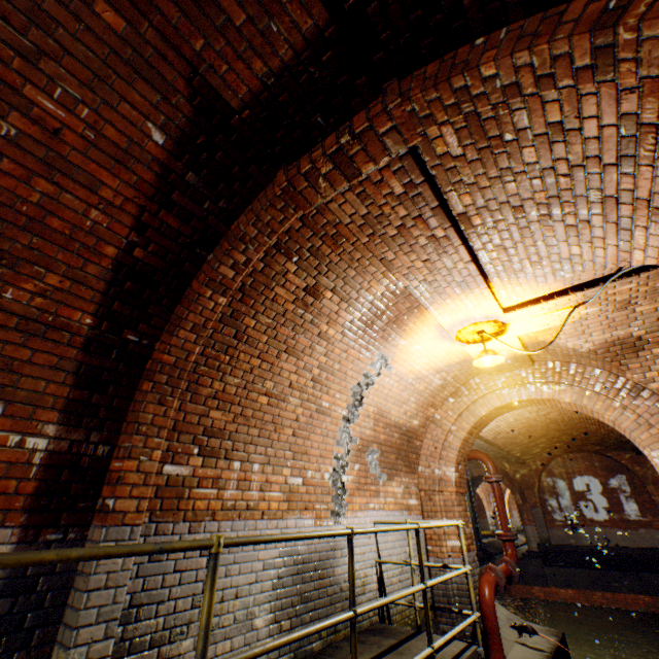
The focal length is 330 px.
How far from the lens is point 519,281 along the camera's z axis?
400 centimetres

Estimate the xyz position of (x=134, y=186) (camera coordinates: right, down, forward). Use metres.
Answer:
(-1.46, -1.07, 2.46)

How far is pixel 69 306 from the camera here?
8.15 ft

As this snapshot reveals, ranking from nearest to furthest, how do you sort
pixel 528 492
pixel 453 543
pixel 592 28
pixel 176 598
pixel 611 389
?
pixel 592 28 < pixel 176 598 < pixel 611 389 < pixel 453 543 < pixel 528 492

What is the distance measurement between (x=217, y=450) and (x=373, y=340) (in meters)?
2.52

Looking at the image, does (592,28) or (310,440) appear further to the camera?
(310,440)

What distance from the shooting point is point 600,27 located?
139 centimetres

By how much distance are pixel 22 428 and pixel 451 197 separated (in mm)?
3794

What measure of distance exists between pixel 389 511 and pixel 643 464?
16.5 meters

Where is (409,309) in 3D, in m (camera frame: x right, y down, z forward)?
(1.11, -0.28, 4.59)

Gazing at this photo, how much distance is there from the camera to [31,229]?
7.38 ft

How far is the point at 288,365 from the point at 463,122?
2.96 m

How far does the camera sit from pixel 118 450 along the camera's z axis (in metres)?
2.62

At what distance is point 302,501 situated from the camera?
4.12 meters

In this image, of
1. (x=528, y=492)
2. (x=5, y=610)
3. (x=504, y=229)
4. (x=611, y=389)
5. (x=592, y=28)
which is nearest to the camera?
(x=592, y=28)

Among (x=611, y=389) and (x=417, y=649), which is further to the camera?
(x=611, y=389)

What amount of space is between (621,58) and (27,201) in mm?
3384

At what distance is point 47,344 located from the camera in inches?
94.9

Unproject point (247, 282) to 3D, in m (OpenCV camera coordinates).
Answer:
(-0.83, -0.47, 3.33)

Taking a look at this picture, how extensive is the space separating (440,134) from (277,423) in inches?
133

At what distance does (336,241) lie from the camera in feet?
11.2

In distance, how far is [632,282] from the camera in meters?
3.98

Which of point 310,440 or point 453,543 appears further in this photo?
point 453,543
